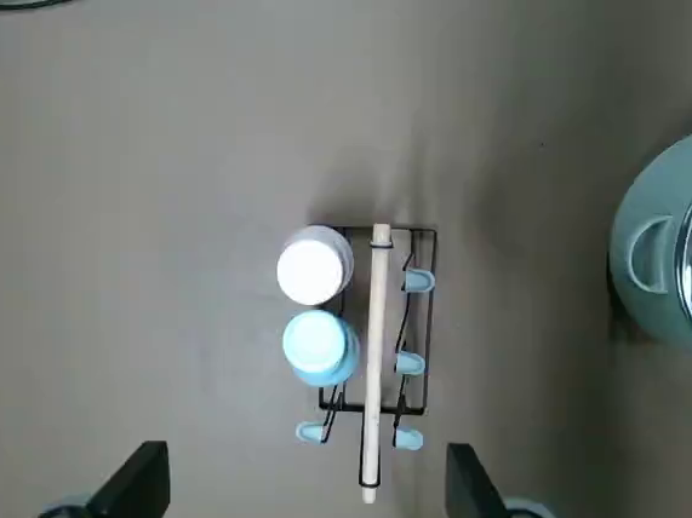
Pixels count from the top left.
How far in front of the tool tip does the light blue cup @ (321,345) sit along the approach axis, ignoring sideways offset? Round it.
Around 26 centimeters to go.
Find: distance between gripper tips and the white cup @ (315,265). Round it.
That's about 26 centimeters.
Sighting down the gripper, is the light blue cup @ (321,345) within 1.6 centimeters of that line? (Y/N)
N
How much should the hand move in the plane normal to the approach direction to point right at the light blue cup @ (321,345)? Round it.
Move the gripper 1 centimeter to the left and 3 centimeters down.
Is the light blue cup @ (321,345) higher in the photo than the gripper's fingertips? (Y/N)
Y.
